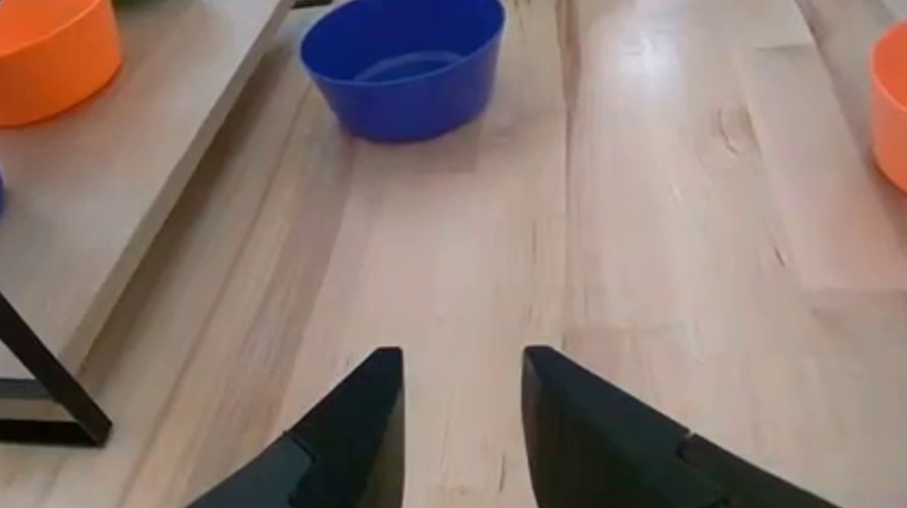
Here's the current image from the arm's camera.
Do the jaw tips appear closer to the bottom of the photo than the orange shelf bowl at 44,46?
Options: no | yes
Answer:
yes
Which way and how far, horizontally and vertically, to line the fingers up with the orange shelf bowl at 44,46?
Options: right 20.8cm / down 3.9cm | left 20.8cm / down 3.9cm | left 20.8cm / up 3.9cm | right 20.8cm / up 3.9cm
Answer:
left 20.8cm / up 3.9cm
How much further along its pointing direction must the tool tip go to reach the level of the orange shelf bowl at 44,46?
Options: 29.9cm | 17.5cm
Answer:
29.9cm
